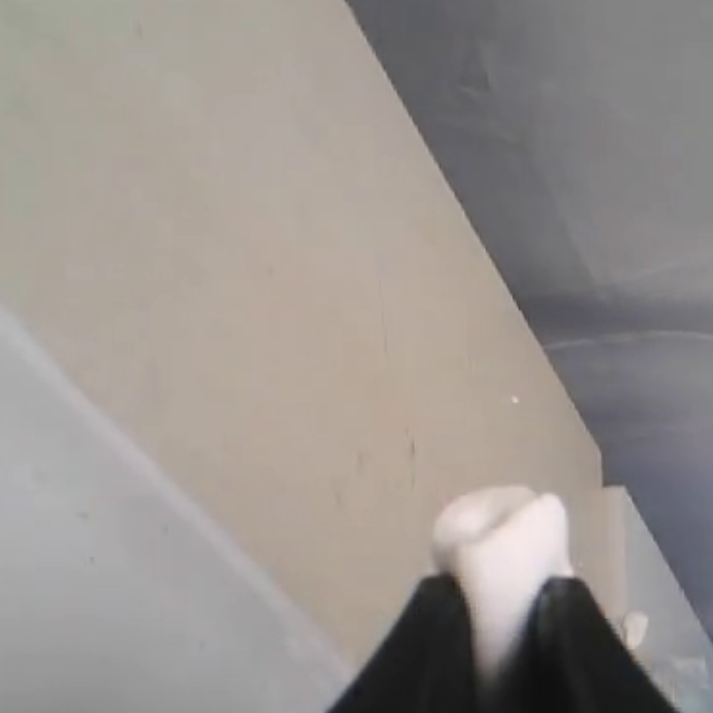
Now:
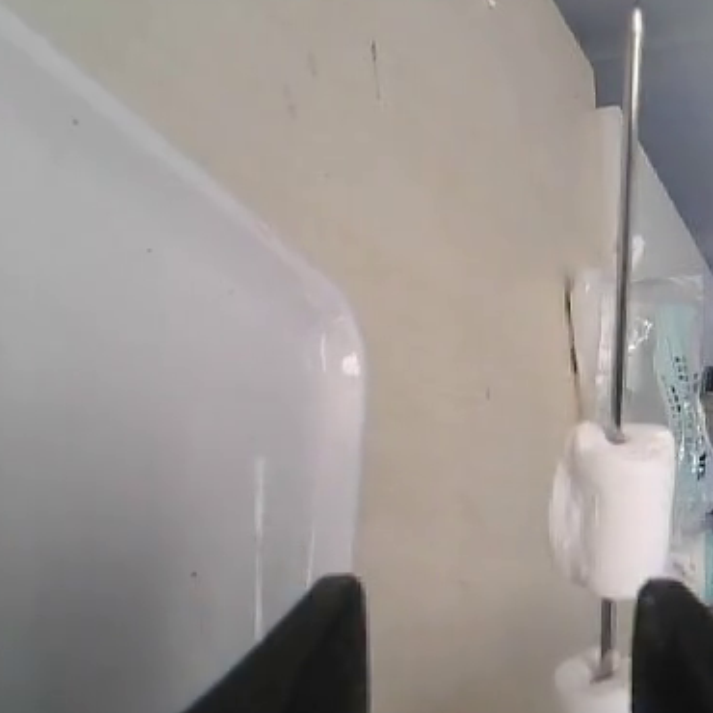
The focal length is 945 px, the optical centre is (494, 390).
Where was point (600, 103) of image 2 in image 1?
[606, 482]
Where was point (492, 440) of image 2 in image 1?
out of view
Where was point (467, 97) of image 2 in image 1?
[487, 480]
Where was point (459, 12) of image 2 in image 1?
[486, 408]
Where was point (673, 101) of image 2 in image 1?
[675, 482]
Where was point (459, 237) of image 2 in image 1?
hidden
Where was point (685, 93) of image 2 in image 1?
[686, 477]
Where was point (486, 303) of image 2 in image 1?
hidden
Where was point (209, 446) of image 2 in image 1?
out of view
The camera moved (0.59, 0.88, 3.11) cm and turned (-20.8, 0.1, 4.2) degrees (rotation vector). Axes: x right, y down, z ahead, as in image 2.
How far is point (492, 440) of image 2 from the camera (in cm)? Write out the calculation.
Same point in image 1: out of view, so can't triangulate
Depth by eye ≈ 49.7 cm
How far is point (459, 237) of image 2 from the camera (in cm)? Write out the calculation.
Same point in image 1: hidden, so can't triangulate
Depth by eye ≈ 47.8 cm
